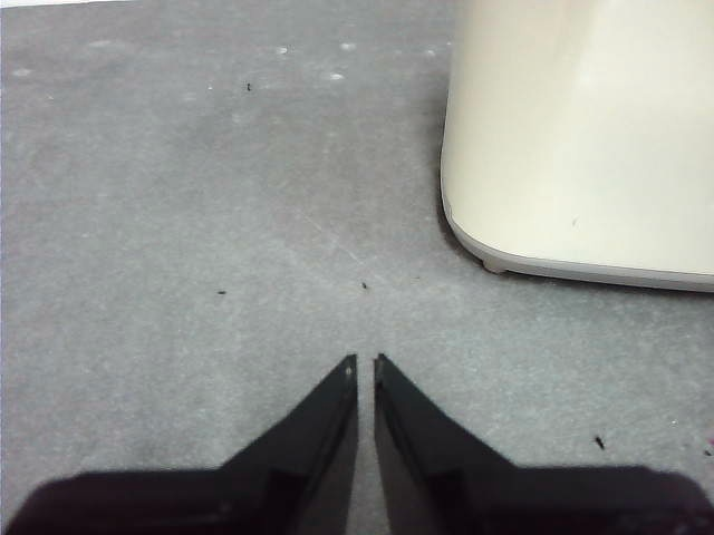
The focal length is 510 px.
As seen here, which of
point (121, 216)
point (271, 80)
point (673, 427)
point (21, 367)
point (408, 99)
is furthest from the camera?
point (271, 80)

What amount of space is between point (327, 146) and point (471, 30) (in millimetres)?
169

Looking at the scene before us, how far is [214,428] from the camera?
0.203 m

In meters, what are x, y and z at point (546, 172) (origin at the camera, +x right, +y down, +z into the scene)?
(0.072, -0.039, 0.204)

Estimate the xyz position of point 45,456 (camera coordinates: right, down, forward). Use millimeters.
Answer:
(-124, 73, 196)

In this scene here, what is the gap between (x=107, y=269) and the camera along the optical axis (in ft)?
0.893

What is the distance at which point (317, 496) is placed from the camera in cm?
7.9

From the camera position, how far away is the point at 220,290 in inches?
10.18

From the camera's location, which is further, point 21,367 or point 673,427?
point 21,367

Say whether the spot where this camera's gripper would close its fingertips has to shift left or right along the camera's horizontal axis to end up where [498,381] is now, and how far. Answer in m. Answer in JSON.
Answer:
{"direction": "right", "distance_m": 0.056}

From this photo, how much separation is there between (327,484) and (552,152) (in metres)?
0.159

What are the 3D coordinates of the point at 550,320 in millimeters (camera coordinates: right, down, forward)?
(86, 24, 237)

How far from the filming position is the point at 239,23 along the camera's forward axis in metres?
0.536

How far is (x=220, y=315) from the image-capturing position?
0.809ft

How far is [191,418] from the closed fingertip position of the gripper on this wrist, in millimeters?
108

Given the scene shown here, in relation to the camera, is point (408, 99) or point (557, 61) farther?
point (408, 99)

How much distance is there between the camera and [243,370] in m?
0.223

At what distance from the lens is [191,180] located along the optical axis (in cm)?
33.1

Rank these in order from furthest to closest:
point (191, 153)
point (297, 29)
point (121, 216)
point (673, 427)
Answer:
point (297, 29), point (191, 153), point (121, 216), point (673, 427)

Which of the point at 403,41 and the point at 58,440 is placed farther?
the point at 403,41

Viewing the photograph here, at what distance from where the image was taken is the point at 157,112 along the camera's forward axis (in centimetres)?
39.9

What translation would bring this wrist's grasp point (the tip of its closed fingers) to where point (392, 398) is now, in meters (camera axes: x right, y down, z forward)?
(0.006, 0.000, -0.030)

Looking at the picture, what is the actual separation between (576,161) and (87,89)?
0.411m

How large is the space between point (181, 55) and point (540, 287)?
1.331 feet

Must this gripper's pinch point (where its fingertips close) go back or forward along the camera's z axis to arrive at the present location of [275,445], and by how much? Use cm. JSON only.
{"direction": "back", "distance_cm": 4.7}

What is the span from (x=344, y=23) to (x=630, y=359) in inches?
17.49

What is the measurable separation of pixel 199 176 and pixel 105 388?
16.1cm
